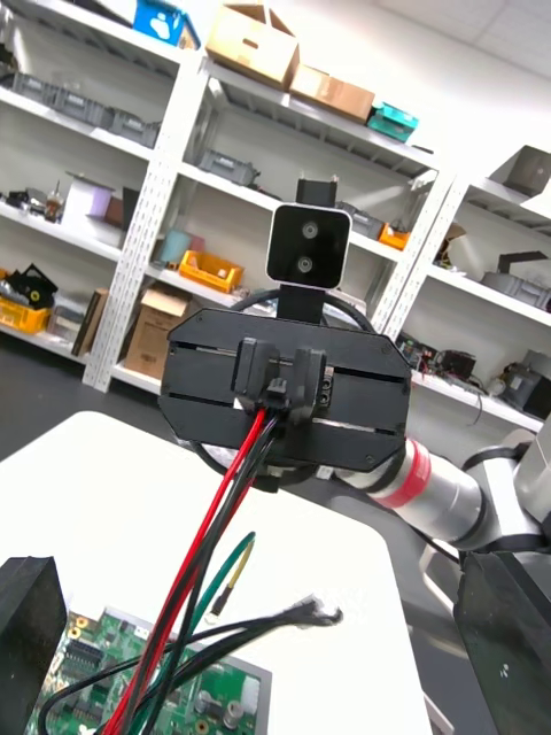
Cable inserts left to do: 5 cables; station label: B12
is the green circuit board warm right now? I can't tell the board's temperature from a photo.
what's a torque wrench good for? It tightens a bolt or nut to a specific torque so it isn't too loose or overtightened.
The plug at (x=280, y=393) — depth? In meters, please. 0.15
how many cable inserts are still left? There are 5 cables left to insert.
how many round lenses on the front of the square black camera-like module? Two lenses.
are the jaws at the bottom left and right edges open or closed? Open.
